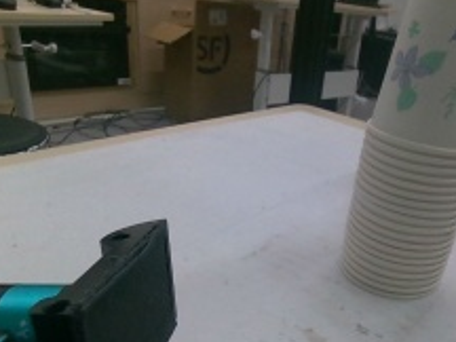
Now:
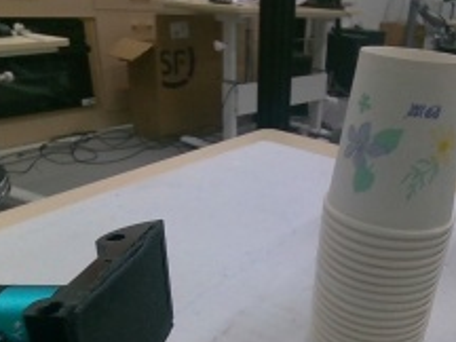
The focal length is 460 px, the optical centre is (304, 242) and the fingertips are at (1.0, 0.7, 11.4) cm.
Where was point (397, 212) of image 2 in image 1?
[435, 129]
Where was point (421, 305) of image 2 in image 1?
[449, 224]
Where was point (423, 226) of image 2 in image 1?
out of view
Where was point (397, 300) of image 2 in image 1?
[428, 216]
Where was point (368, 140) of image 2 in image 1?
[414, 62]
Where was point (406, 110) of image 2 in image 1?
[451, 34]
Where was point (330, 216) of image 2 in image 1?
[372, 136]
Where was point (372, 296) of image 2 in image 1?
[404, 211]
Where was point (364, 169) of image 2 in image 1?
[408, 89]
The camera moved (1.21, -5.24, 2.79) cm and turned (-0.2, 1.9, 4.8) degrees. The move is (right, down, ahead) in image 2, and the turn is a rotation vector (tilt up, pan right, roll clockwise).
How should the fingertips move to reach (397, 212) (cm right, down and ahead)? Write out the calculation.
Same point in image 1: (435, 129)
Lens distortion: small
Corrected for the turn = (435, 129) rotated by (0.2, -1.9, -4.8) degrees = (409, 118)
Parallax in y = 118 − 212 = -94 px
Pixels from centre = 118 − 242 = -124 px
Depth = (focal length × move down − pixels from centre × move ahead) ÷ parallax = (460 × (-5.24) − (-124) × 2.79) ÷ (-94) = (-2410.4 − (-345.96)) ÷ (-94) = -2064.44 ÷ (-94) = 22.0 cm
Right of the camera = (x − centre x) × depth ÷ focal length = (397 − 304) × 22.0 ÷ 460 = 4.4 cm
Down from the camera = (y − centre y) × depth ÷ focal length = (212 − 242) × 22.0 ÷ 460 = -1.4 cm
From the fingertips = (right, down, depth) − fingertips = (4.4, -1.4, 22.0) − (1.0, 0.7, 11.4) = (3.4, -2.1, 10.6) cm
Between the fingers? no
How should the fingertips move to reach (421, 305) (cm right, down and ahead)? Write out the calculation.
Same point in image 1: (449, 224)
Lens distortion: small
Corrected for the turn = (449, 224) rotated by (0.2, -1.9, -4.8) degrees = (430, 211)
Parallax in y = 211 − 305 = -94 px
Pixels from centre = 211 − 242 = -31 px
Depth = (focal length × move down − pixels from centre × move ahead) ÷ parallax = (460 × (-5.24) − (-31) × 2.79) ÷ (-94) = (-2410.4 − (-86.49)) ÷ (-94) = -2323.91 ÷ (-94) = 24.7 cm
Right of the camera = (x − centre x) × depth ÷ focal length = (421 − 304) × 24.7 ÷ 460 = 6.3 cm
Down from the camera = (y − centre y) × depth ÷ focal length = (305 − 242) × 24.7 ÷ 460 = 3.4 cm
From the fingertips = (right, down, depth) − fingertips = (6.3, 3.4, 24.7) − (1.0, 0.7, 11.4) = (5.3, 2.7, 13.3) cm
Between the fingers? no
